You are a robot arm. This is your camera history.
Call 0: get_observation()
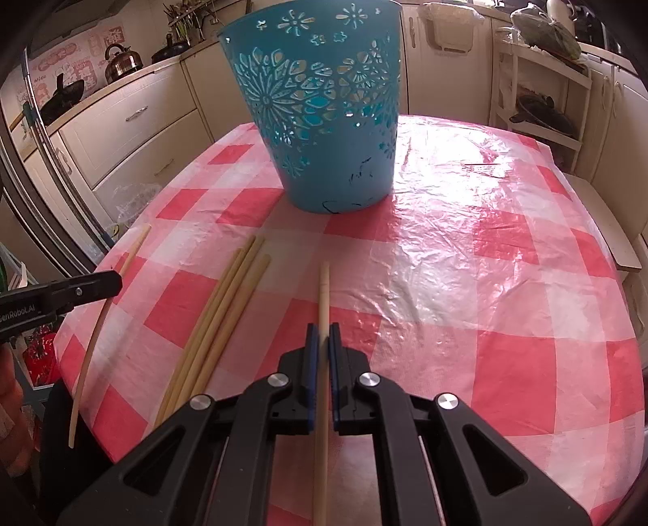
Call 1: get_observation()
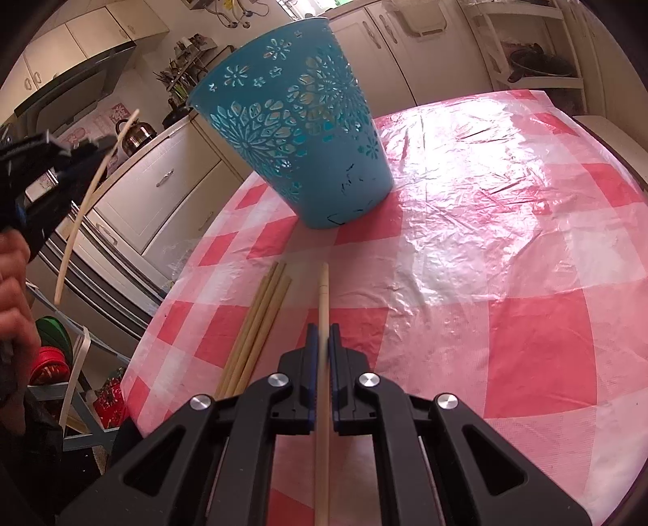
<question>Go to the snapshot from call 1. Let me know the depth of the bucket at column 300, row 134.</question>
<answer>0.145 metres</answer>
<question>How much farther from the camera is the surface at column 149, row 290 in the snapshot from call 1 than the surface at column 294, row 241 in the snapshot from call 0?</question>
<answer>0.456 metres</answer>
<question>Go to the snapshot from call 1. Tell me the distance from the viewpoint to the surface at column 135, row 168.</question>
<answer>0.860 metres</answer>
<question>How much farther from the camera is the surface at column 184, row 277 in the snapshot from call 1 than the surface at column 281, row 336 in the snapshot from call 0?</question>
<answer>0.181 metres</answer>
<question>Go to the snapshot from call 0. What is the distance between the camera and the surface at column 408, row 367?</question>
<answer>0.111 metres</answer>
